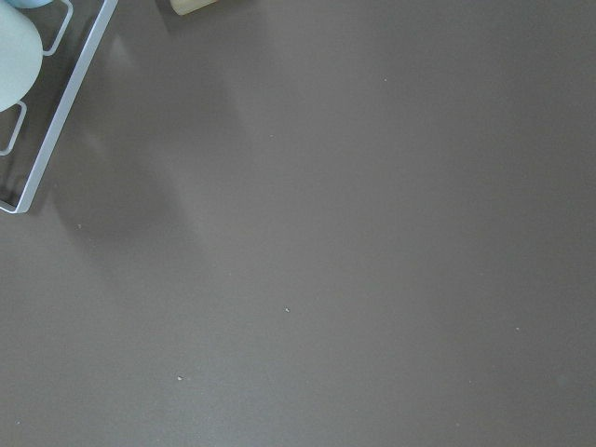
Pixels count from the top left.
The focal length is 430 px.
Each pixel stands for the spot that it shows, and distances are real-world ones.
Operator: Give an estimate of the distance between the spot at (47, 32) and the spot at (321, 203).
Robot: It's about 10.1 in.
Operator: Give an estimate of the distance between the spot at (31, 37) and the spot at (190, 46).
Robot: It's about 4.5 in.
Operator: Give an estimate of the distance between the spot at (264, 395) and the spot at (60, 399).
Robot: It's about 7.0 in.
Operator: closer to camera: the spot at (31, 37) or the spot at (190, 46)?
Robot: I'd say the spot at (31, 37).
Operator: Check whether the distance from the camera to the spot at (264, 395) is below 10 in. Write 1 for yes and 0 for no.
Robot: 0
